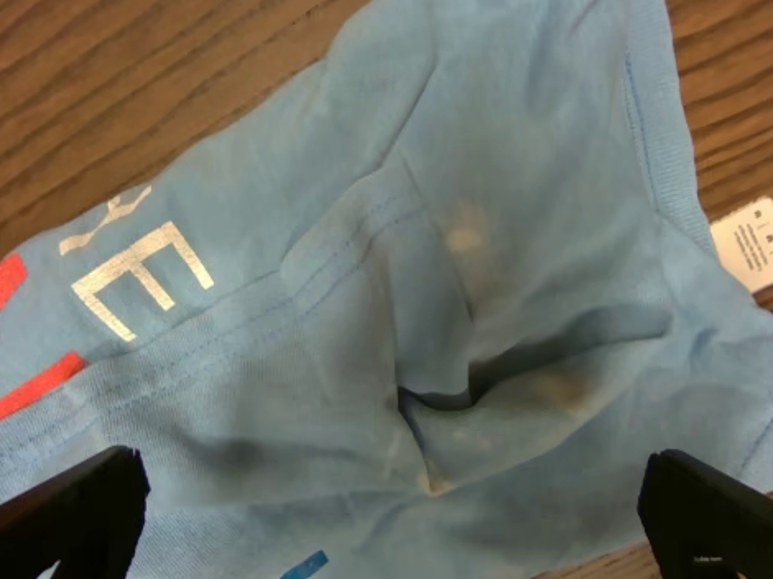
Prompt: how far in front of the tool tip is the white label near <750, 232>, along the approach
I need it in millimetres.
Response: 90 millimetres

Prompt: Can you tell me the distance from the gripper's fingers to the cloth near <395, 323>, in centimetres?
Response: 6.6 centimetres

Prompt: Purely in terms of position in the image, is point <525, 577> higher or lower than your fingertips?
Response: lower

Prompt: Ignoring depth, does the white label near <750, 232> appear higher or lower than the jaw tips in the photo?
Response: higher

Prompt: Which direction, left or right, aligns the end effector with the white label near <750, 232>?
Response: right

